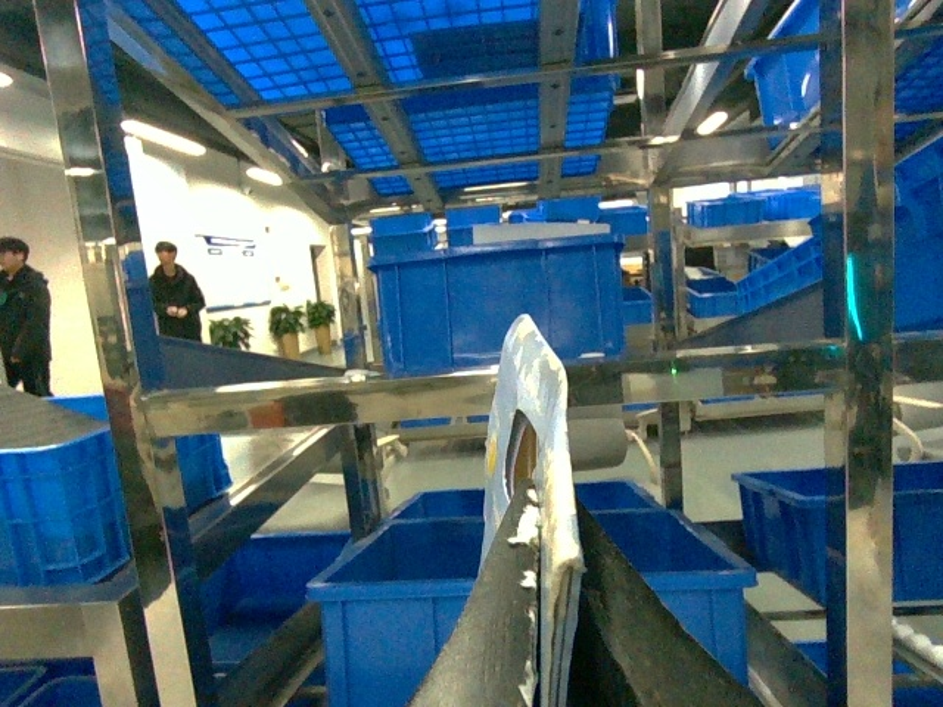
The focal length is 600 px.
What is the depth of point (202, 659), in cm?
60.1
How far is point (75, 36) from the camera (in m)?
0.501
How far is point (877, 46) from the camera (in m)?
0.450
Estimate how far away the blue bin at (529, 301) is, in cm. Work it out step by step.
Physical span ≈ 32.7 cm
Edges: (381, 316), (620, 293)
Span in pixels = sqrt((620 - 381)^2 + (316 - 293)^2) = 240 px
Distance = focal length * physical span / span in pixels = 600 * 32.7 / 240 = 81.8 cm
